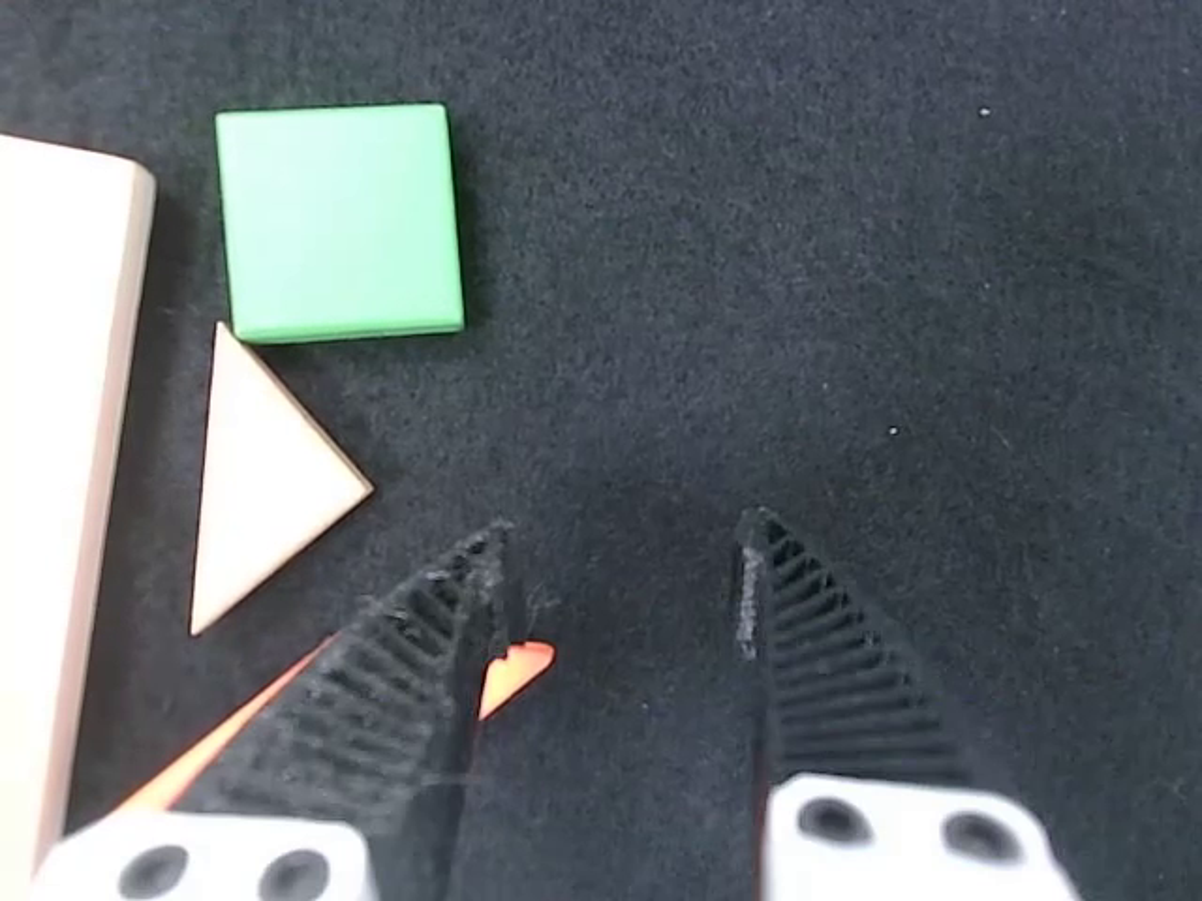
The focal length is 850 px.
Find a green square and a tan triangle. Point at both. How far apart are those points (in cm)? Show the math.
Green square: pixel (335, 196), depth ≈ 13.6 cm
Tan triangle: pixel (282, 483), depth ≈ 13.6 cm
Difference in the image plane ≈ 4.6 cm
Depth difference = 13.6 − 13.6 = 0.0 cm
Total distance = √(difference in the image plane² + depth difference²) = √(4.6² + 0.0²) = 4.6 cm
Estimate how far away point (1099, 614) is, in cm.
16.3
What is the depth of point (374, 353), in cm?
14.5
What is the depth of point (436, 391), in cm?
14.6
